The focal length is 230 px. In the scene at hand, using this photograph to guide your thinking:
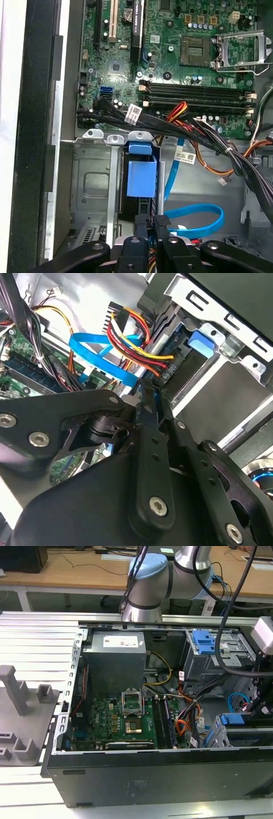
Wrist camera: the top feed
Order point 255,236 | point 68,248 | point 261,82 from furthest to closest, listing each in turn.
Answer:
point 261,82 > point 255,236 > point 68,248

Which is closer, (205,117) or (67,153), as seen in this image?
(67,153)

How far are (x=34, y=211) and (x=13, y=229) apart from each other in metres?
0.017

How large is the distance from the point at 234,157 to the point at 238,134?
0.087m

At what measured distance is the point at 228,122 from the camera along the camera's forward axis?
1.036 feet

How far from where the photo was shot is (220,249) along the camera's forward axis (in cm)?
10.3

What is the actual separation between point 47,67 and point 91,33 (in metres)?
0.188

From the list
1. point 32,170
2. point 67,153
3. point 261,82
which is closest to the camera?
point 32,170

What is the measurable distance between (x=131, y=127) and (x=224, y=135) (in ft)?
0.483

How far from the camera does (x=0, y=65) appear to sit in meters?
0.322

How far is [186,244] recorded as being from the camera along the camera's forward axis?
0.371 feet

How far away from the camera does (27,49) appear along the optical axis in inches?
5.85

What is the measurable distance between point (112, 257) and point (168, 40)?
0.291m

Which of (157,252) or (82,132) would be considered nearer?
(157,252)

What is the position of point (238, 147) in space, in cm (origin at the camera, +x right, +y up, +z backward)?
(14.5, -1.5, -32.1)

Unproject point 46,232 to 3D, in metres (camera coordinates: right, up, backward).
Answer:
(-0.060, -0.065, -0.149)

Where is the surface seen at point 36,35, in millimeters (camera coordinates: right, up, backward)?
(-67, 67, -150)

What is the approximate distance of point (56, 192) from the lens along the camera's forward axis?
15.3cm

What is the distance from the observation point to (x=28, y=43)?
149mm

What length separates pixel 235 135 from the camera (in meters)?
0.316

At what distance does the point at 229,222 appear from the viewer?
1.067 ft

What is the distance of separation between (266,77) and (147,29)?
187mm
